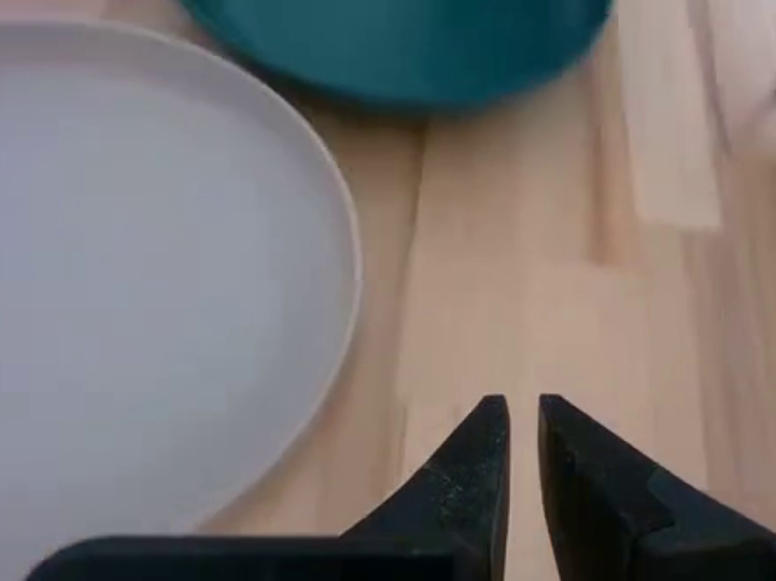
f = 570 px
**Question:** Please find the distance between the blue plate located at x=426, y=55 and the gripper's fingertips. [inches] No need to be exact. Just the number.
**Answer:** 8

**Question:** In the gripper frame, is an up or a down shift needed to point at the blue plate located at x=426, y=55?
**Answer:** up

